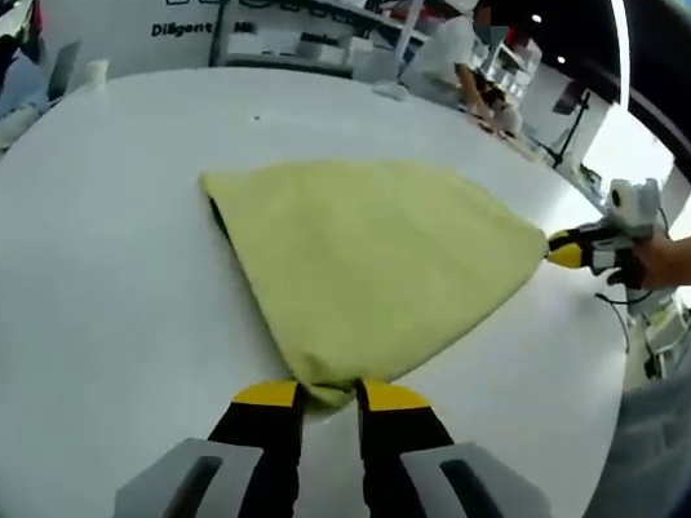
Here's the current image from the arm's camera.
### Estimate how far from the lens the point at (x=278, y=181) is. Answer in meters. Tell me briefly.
That's 0.226m.

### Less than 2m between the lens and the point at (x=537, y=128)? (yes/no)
no

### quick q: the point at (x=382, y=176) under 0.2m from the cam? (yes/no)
no

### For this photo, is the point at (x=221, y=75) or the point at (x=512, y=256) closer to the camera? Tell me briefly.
The point at (x=512, y=256), it seems.

